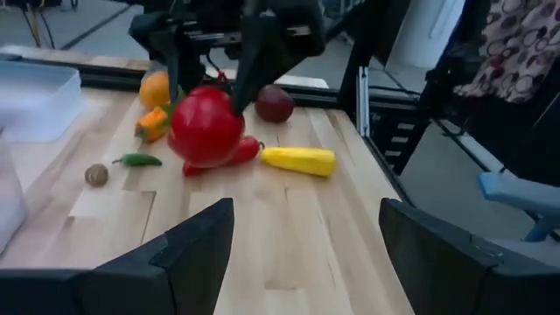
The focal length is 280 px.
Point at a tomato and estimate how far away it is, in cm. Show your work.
Location: (206, 130)
Opposite edges: (180, 102), (233, 155)
Span in the image = √((233 − 180)² + (155 − 102)²) = 75 px
Physical span ≈ 5.9 cm
Distance from the camera = focal length × physical span ÷ span in the image = 280 × 5.9 ÷ 75 = 22.0 cm
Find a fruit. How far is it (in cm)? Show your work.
Location: (275, 104)
Opposite edges: (263, 119), (284, 91)
Span in the image = √((284 − 263)² + (119 − 91)²) = 35 px
Physical span ≈ 6.7 cm
Distance from the camera = focal length × physical span ÷ span in the image = 280 × 6.7 ÷ 35 = 53.6 cm
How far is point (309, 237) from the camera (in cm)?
35.4
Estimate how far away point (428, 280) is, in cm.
7.7
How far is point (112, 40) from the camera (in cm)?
291.8
